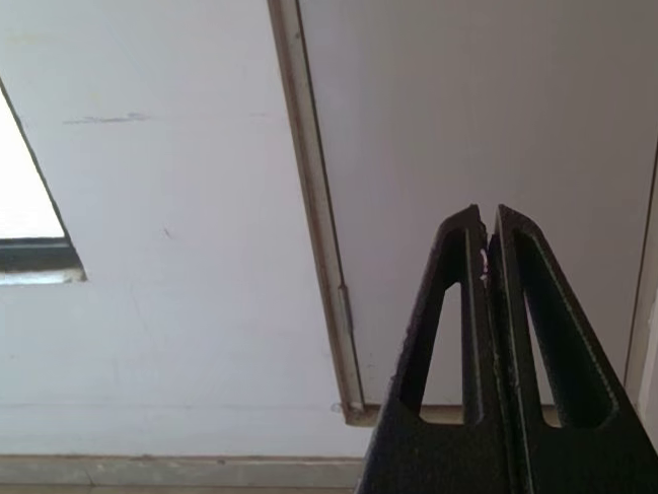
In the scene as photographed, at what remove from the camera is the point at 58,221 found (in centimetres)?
119.8

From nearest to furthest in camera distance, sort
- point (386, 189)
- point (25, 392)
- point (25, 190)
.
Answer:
point (386, 189)
point (25, 190)
point (25, 392)

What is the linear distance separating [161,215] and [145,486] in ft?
2.385

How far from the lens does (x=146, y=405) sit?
1.427 metres

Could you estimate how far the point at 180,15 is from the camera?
94.3 cm

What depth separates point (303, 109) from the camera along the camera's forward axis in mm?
1013

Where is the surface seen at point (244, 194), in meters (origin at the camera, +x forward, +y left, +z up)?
(1.083, 0.126, 0.083)

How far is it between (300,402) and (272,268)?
0.325 meters

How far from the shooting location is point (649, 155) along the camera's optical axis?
3.054 feet

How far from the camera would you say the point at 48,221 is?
1308 mm

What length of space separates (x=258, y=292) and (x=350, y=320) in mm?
174

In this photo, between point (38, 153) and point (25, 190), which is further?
point (25, 190)

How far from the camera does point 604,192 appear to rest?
97.6 centimetres

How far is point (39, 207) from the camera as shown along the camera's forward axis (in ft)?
4.243

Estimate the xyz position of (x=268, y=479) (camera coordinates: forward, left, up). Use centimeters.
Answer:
(146.5, 12.4, -50.6)

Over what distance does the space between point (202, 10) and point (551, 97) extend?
0.496m

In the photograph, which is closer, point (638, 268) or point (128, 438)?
point (638, 268)

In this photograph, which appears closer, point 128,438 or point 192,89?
point 192,89

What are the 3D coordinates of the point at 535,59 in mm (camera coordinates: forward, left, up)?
(894, -290, 262)

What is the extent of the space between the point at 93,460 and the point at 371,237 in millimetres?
879

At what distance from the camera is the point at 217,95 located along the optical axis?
99.8 centimetres

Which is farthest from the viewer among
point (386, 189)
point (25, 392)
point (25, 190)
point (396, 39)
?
point (25, 392)
